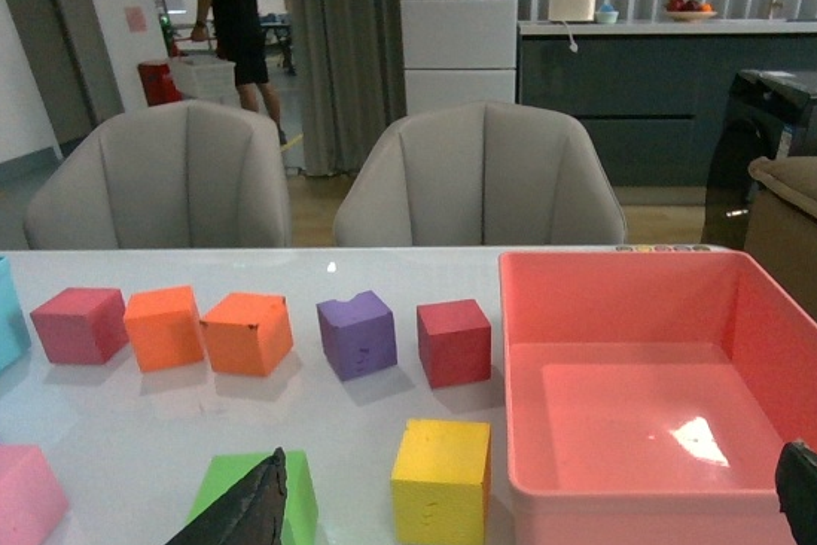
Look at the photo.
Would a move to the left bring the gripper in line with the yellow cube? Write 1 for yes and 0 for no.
1
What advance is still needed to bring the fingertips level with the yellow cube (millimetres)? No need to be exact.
about 215 mm
